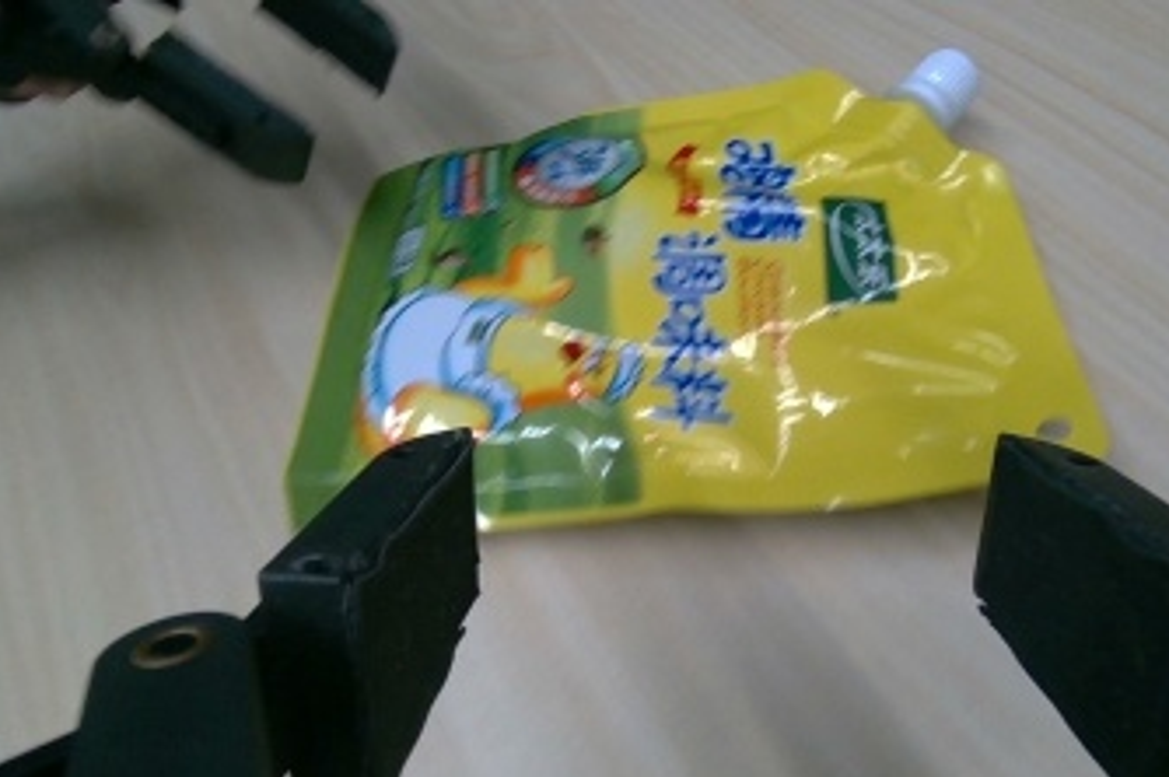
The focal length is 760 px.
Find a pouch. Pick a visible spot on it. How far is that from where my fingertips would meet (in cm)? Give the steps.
Where the fingertips would meet: at (713, 464), depth ~ 11.2 cm
Pouch: at (701, 299), depth ~ 20.4 cm
Forward = object depth - fingertip depth = 20.4 - 11.2 = 9.2 cm
Right of the fingertips ~ 0.4 cm
Down from the fingertips ~ -3.9 cm
Distance = sqrt(forward**2 + right**2 + down**2) = sqrt(9.2**2 + 0.4**2 + (-3.9)**2) = 10.0 cm
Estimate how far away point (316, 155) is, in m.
0.299
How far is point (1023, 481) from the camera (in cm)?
8.9
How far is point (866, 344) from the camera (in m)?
0.194
